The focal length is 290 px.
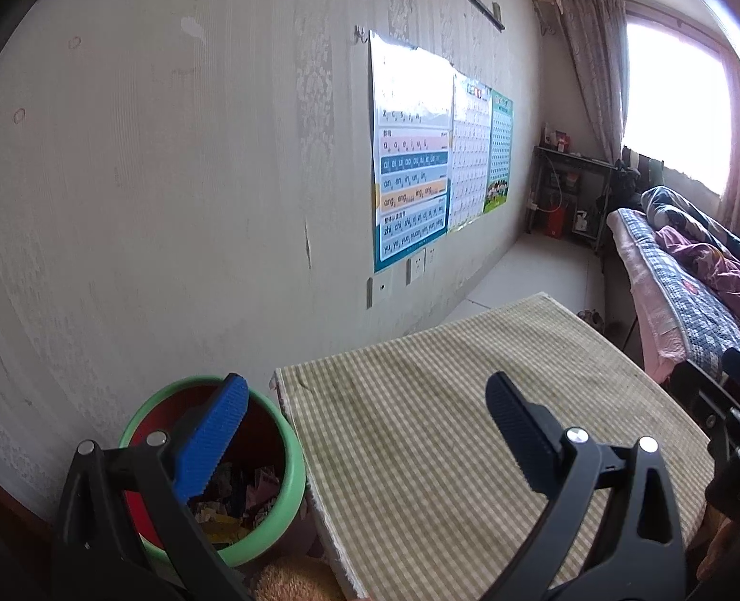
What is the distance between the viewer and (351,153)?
53.5cm

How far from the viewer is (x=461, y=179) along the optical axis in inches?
37.79

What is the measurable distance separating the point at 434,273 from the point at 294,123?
0.72 metres

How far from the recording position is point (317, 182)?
1.649 ft

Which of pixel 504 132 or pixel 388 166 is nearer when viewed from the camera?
pixel 388 166

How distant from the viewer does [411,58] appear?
53.9cm

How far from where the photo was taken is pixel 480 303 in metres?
1.33

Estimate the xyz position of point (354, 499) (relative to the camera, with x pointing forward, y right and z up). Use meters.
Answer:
(0.240, -0.015, -0.196)

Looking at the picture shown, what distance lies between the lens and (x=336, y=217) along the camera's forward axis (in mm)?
573

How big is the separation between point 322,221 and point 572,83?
9.078 feet

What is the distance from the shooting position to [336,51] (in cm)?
39.7

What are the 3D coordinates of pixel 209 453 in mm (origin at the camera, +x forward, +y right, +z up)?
(74, -51, -49)

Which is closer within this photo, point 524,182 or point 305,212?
point 305,212

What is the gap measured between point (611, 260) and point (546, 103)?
4.923 ft

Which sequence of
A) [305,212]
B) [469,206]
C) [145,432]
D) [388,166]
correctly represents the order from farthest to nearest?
[469,206], [388,166], [305,212], [145,432]

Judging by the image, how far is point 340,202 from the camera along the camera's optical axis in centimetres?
56.6

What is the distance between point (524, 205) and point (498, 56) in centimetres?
130.0

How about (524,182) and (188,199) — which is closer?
(188,199)

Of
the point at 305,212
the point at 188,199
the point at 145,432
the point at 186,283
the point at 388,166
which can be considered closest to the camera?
the point at 145,432

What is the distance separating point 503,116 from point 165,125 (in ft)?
4.63

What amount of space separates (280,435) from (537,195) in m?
2.53

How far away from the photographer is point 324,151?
0.49 meters

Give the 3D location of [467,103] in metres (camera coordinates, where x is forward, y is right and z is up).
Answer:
(0.809, 0.337, 0.679)
